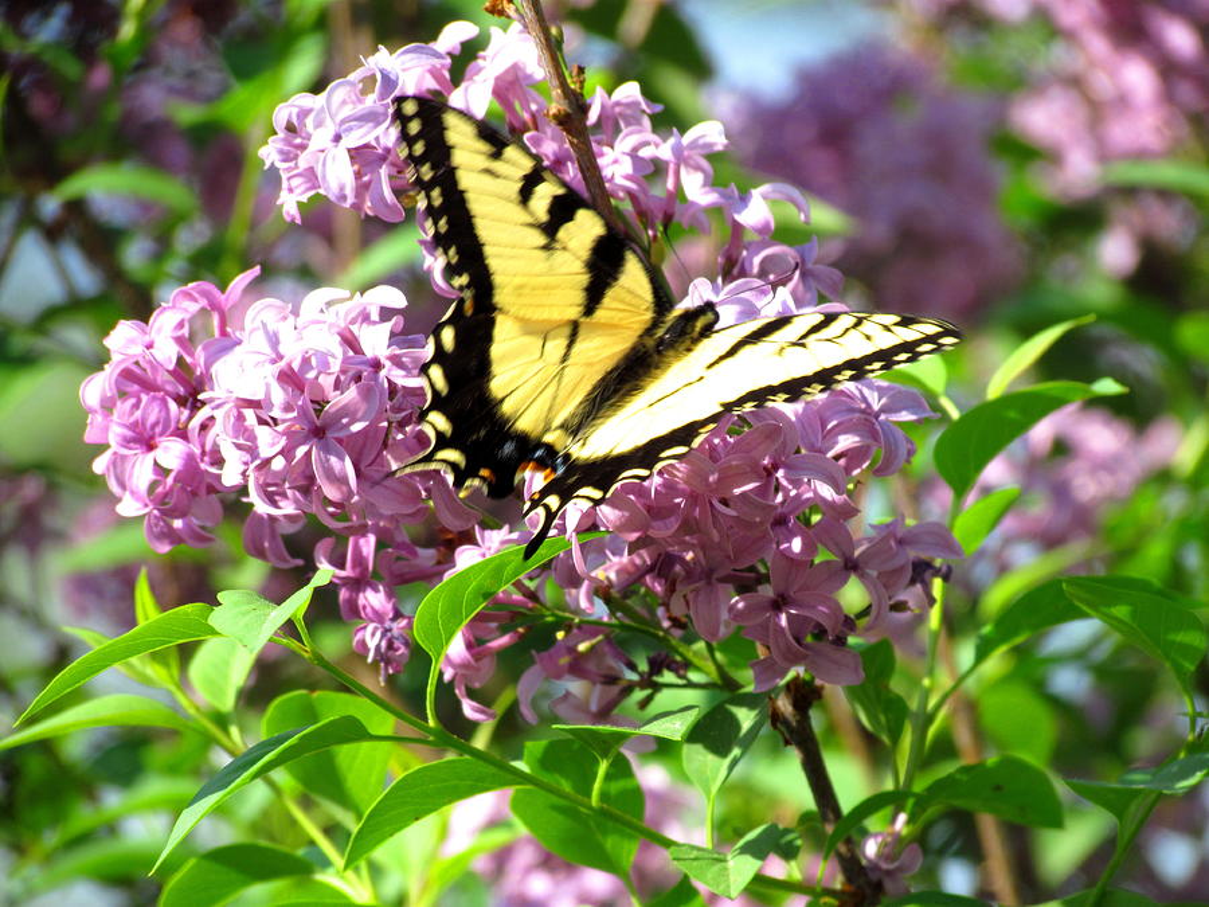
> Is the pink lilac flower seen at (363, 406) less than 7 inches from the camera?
no
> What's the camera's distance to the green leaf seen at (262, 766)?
11.1 inches, roughly.
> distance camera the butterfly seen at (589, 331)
It's roughly 14.1 inches from the lens.
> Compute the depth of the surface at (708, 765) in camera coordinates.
Its depth is about 12.3 inches.
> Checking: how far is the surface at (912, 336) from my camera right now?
The depth is 12.2 inches.
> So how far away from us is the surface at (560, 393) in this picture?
Approximately 14.1 inches.
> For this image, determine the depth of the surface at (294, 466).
Estimated at 12.2 inches.
